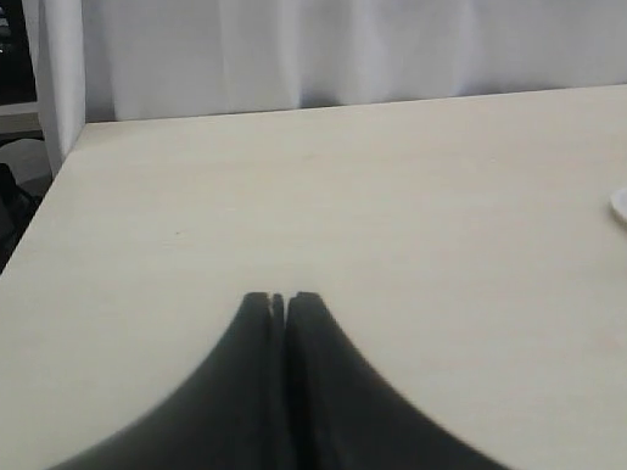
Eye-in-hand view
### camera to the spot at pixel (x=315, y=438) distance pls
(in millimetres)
approx. 70 millimetres

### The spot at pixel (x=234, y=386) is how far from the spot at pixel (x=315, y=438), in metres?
approx. 0.015 metres

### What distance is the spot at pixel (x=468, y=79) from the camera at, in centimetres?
approx. 67.1 centimetres

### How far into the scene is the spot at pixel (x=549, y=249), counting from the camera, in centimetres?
approx. 45.1 centimetres

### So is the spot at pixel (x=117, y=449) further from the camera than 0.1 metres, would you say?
no

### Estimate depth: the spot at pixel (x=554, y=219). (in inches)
approx. 18.9 inches

